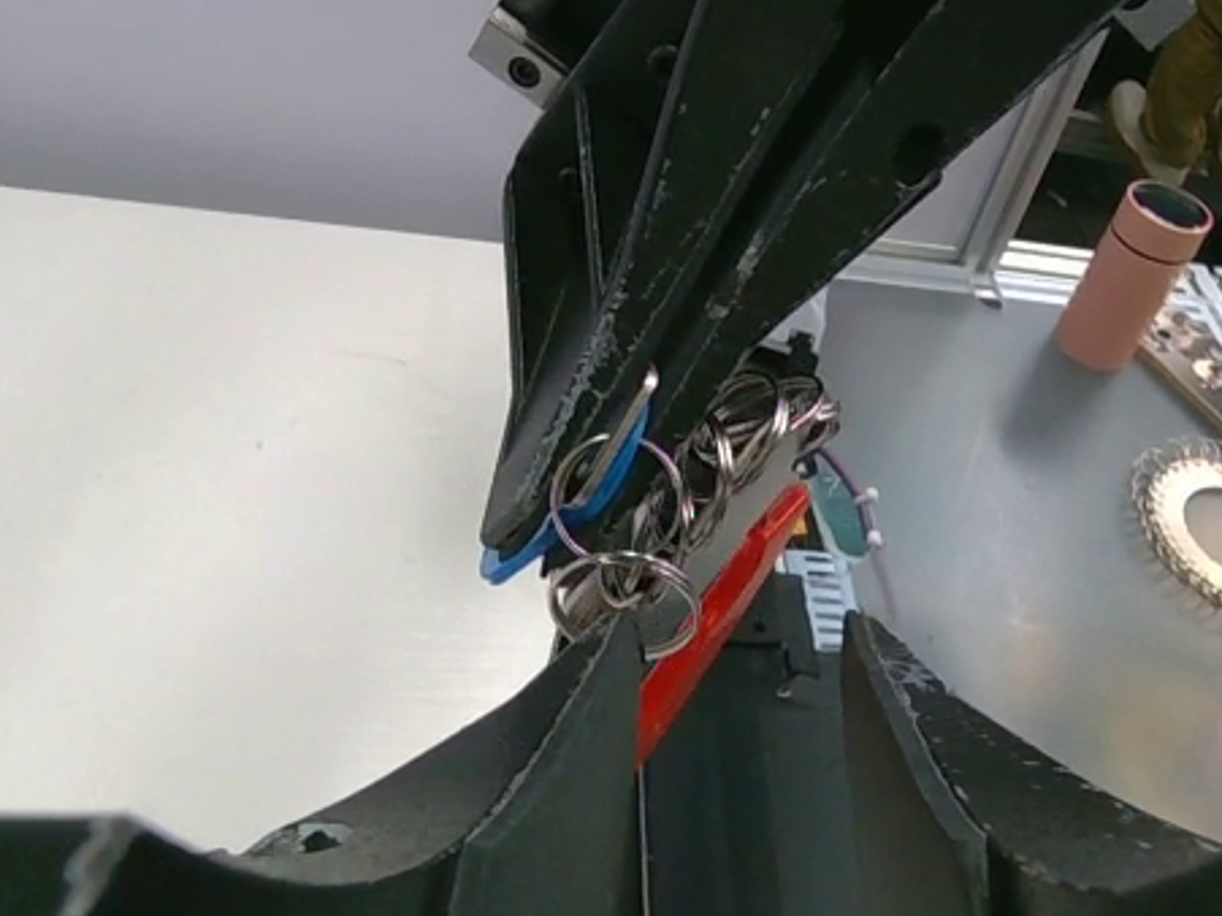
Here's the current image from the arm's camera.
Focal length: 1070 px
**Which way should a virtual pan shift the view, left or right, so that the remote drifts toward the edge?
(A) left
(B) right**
(A) left

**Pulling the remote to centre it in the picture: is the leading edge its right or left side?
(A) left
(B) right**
(A) left

